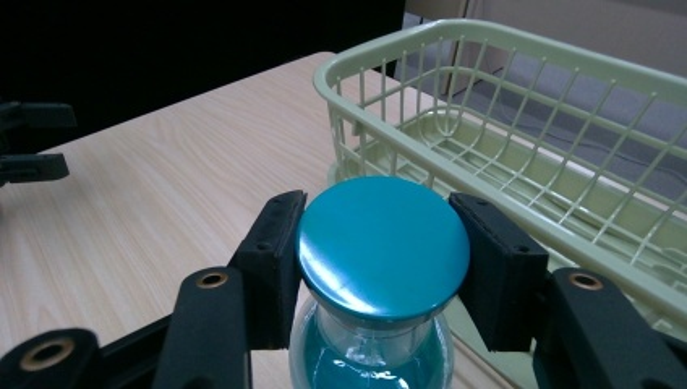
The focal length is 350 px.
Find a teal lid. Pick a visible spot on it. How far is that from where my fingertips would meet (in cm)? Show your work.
Where the fingertips would meet: pixel (370, 221), depth: about 11.2 cm
Teal lid: pixel (383, 247), depth: about 7.6 cm
Ahead = object depth - fingertip depth = 7.6 - 11.2 = -3.6 cm
Right of the fingertips: about 0.0 cm
Down from the fingertips: about 0.3 cm
Total distance = sqrt(ahead^2 + right^2 + down^2) = sqrt((-3.6)^2 + 0.0^2 + 0.3^2) = 3.6 cm
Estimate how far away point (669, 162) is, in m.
1.378
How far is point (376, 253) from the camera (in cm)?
7.5
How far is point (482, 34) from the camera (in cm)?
35.5
